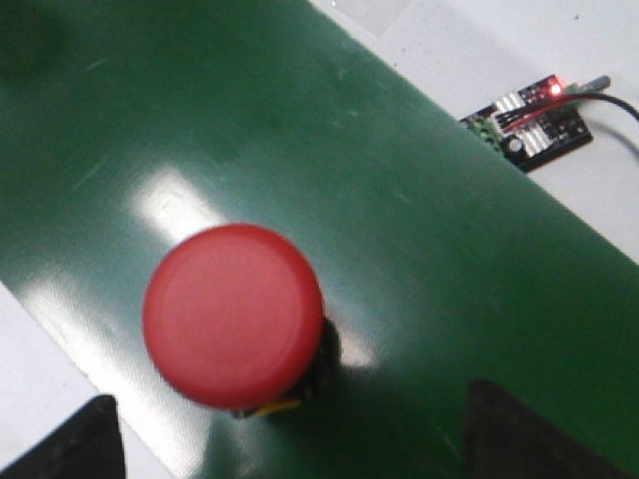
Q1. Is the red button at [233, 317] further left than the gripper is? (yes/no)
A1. yes

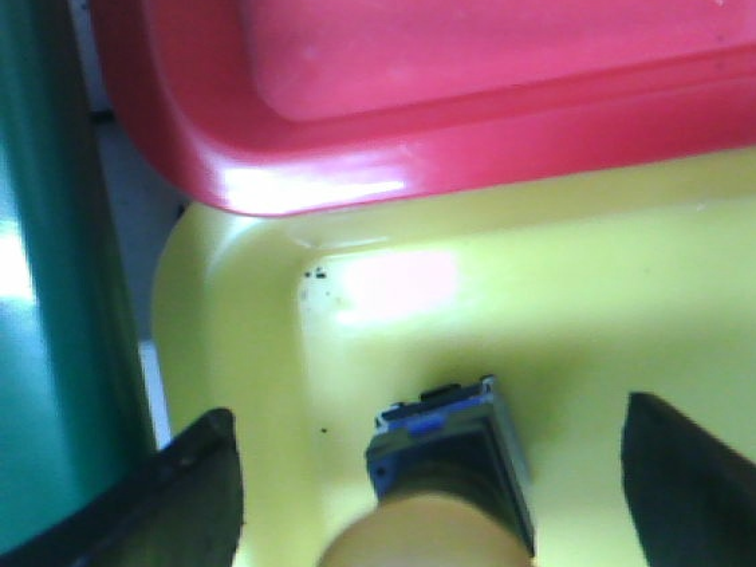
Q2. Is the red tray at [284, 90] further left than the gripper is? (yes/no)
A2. yes

